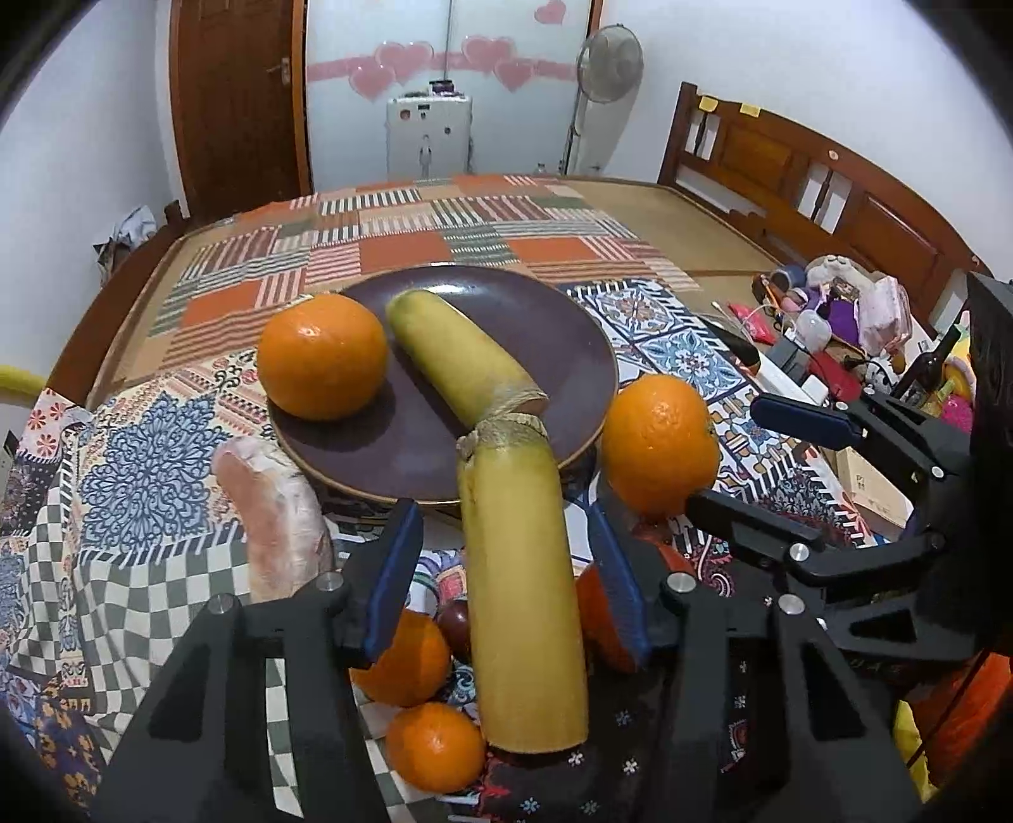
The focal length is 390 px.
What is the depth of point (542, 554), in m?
0.104
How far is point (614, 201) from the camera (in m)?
1.104
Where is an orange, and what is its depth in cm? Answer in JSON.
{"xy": [321, 352], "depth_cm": 15.3}
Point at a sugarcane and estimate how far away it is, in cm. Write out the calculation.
Pixel: (480, 381)
Edge pixels: (432, 384), (489, 336)
Size in the image = sqrt((489 - 432)^2 + (384 - 336)^2) = 75 px
Physical size: about 3.6 cm
Distance from the camera = focal length * physical size / size in the image = 390 * 3.6 / 75 = 18.7 cm
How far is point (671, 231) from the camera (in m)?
0.989
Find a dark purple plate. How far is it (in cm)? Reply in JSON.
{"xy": [388, 452], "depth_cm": 17.6}
